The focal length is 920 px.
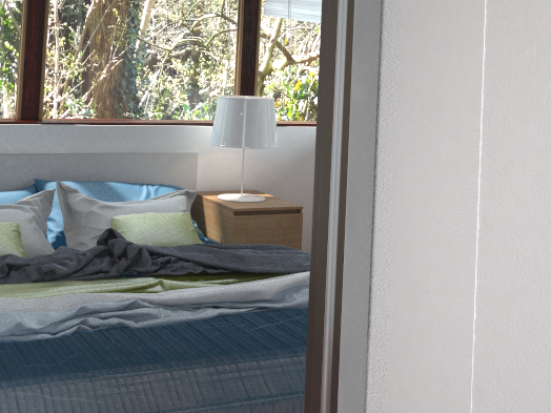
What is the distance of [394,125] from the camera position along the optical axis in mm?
1318

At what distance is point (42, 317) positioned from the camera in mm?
3506

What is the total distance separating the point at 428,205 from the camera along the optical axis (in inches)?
49.5

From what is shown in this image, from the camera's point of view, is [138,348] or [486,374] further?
[138,348]

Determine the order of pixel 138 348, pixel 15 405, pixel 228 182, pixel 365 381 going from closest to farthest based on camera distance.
1. pixel 365 381
2. pixel 15 405
3. pixel 138 348
4. pixel 228 182

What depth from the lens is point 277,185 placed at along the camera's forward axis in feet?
19.3

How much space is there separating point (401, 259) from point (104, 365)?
2.07 metres

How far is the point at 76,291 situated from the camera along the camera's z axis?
3.77 m

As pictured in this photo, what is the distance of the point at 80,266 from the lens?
4.04 metres

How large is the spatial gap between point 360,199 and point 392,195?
0.05 meters

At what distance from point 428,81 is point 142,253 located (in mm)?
2935

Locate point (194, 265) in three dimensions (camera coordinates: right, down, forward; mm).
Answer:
(-357, 247, 4161)

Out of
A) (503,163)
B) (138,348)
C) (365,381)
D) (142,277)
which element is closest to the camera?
(503,163)

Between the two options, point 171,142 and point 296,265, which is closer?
point 296,265

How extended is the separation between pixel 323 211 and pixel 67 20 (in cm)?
418

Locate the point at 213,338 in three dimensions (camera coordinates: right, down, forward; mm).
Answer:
(-226, 471, 3544)

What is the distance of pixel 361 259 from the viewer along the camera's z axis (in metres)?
1.38

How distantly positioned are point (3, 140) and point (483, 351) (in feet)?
14.1

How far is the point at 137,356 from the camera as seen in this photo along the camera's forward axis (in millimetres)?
3305

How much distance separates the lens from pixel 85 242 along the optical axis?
184 inches

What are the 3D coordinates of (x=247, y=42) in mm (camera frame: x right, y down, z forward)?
(-178, -1032, 5773)

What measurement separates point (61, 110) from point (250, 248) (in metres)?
1.58
